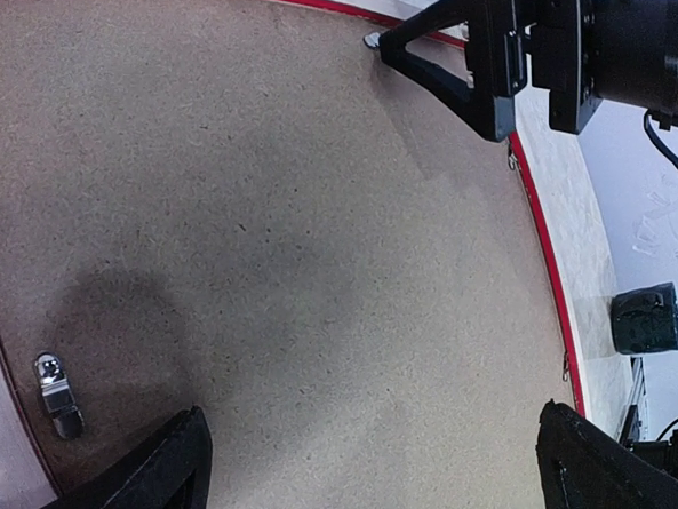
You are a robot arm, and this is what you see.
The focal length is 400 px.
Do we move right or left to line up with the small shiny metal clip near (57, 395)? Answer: left
